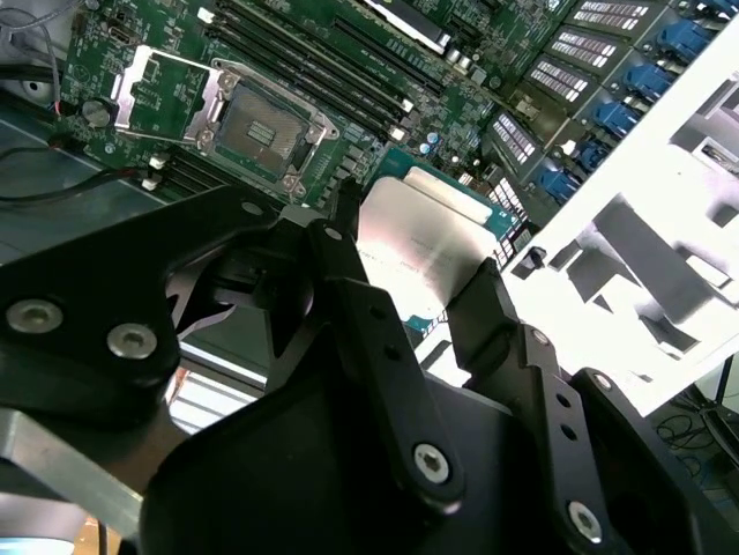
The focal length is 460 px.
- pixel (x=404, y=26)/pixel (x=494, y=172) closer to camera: Pixel (x=404, y=26).
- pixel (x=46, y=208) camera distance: 29.5 cm.
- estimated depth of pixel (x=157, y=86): 32.6 cm.
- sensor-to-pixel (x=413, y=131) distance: 34.1 cm.
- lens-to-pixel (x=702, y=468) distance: 197.1 cm.
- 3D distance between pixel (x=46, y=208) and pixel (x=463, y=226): 28.2 cm.
